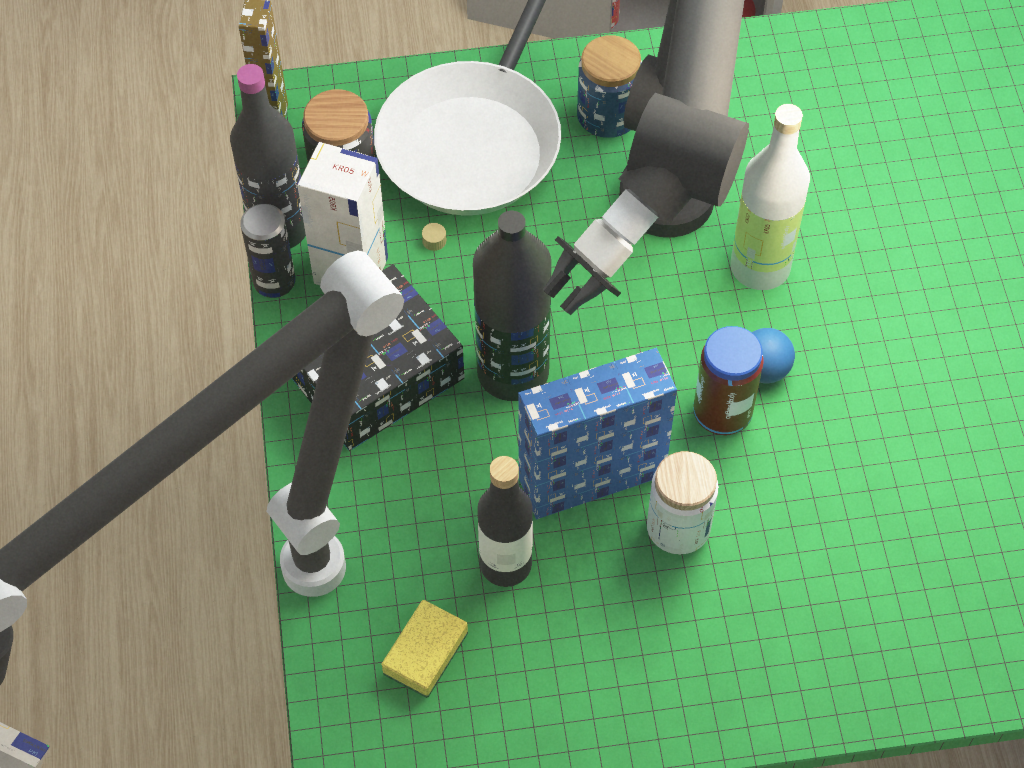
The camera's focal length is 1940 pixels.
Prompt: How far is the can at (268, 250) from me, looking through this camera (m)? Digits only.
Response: 2.32

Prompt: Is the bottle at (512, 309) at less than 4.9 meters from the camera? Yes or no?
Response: Yes

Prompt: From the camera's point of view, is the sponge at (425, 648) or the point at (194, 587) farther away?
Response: point at (194, 587)

